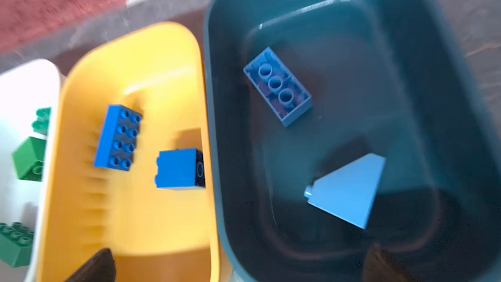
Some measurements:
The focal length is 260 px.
Input: For a robot that picked up the yellow container at <107, 207>, which way would it carry it to reach the teal container at <335, 3>, left or right in the frame?
Output: right
Input: In the wrist camera image, which vertical direction is the yellow container at <107, 207> from the teal container at <335, 3>? Reply with down or up.
Output: down
